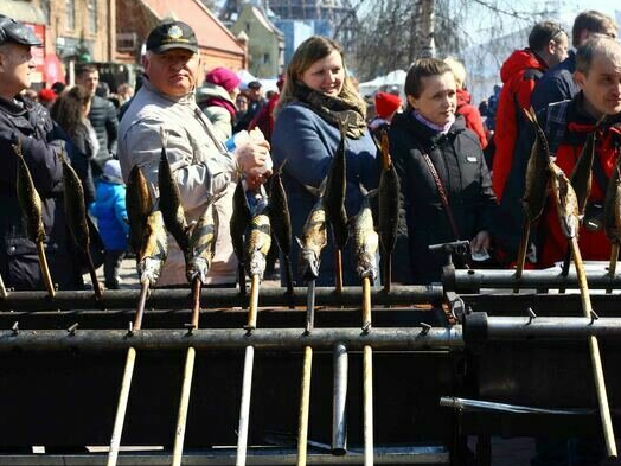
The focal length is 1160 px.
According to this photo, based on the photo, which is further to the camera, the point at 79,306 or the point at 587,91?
the point at 587,91

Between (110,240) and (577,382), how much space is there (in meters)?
6.97

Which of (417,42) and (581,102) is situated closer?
(581,102)

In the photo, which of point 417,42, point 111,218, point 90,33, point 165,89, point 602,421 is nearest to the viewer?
point 602,421

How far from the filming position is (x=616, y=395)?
326cm

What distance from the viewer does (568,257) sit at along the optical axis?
13.1ft

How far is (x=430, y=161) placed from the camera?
207 inches

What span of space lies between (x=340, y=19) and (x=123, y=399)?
51.3 ft

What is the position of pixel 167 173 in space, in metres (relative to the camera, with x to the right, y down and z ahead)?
(-0.45, -0.19, 3.66)

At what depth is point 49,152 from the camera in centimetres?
475

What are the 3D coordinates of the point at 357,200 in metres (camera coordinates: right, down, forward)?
(0.21, -0.14, 5.16)

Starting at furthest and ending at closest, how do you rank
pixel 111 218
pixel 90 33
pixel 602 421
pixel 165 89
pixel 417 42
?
pixel 90 33
pixel 417 42
pixel 111 218
pixel 165 89
pixel 602 421

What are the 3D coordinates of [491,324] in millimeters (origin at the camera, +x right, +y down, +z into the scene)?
(485, 245, 3103)

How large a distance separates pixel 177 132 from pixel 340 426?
2.09 m

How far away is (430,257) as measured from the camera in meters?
5.27

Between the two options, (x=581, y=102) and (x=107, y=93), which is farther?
(x=107, y=93)

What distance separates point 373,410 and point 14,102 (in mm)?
2306

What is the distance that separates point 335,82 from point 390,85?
14169 millimetres

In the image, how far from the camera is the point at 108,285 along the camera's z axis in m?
8.27

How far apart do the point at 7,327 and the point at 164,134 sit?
1165mm

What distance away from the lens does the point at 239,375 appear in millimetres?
3368

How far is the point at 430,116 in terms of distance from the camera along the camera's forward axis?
209 inches

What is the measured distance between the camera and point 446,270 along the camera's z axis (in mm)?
4139
